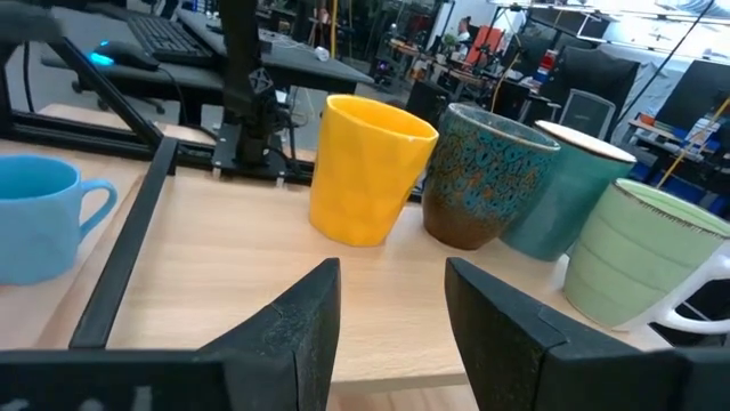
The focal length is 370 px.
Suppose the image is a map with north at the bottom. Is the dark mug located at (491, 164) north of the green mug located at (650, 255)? no
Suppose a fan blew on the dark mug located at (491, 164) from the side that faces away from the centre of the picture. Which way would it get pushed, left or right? left
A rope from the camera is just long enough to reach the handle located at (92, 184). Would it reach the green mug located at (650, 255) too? yes
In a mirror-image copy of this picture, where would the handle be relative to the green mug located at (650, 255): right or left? right
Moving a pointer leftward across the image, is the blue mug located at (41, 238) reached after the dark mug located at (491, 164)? yes
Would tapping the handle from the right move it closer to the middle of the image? no
